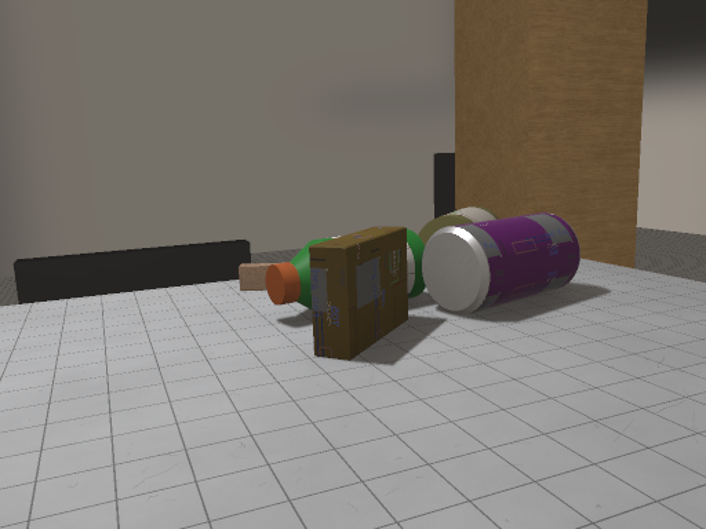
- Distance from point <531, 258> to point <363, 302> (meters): 0.152
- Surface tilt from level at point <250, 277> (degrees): 90
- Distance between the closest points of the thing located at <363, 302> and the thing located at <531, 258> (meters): 0.031
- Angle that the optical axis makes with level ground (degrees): 10
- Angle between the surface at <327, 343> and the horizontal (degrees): 90
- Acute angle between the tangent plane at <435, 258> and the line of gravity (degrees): 0
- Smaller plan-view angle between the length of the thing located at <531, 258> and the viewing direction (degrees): 52
